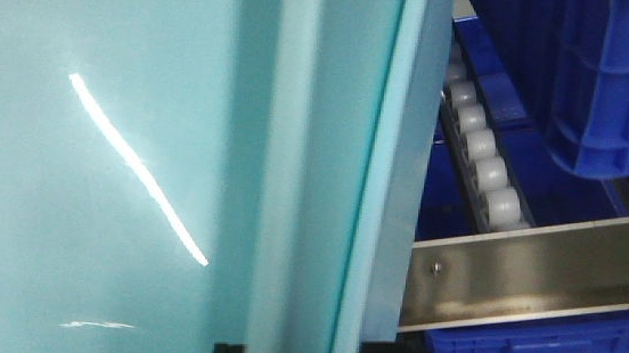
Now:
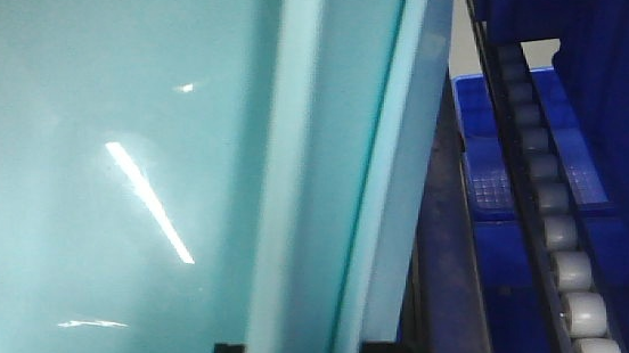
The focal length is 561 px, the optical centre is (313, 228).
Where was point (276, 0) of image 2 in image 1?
out of view
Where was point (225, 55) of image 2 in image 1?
[182, 5]
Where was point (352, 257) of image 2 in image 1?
moved
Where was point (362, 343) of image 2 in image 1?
on the gripper
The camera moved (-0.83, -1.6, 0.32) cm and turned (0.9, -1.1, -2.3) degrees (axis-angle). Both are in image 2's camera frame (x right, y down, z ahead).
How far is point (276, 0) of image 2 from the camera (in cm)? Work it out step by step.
Match in image 1: out of view, so can't triangulate
Depth ≈ 18.9 cm
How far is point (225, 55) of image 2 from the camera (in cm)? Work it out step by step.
Match in image 1: (182, 5)
Lens distortion: small
With the camera's turn undone = (182, 5) rotated by (-0.9, 1.1, 2.3) degrees = (203, 11)
Parallax in y = 11 − 55 = -44 px
Pixels from centre = 11 − 228 = -217 px
Depth = (focal length × move down − pixels from centre × move ahead) / parallax = (561 × (-1.6) − (-217) × 0.32) / (-44) = (-897.6 − (-69.44)) / (-44) = -828.16 / (-44) = 18.8 cm
